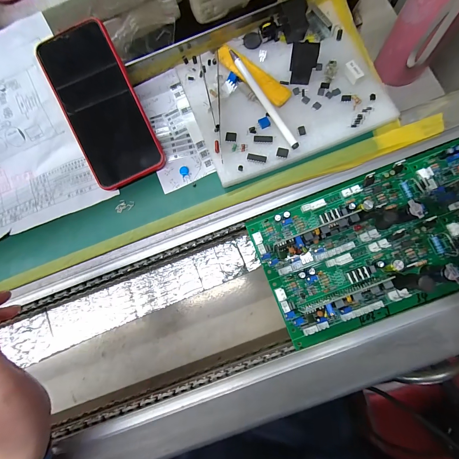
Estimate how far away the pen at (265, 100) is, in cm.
26.7
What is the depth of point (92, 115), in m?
0.27
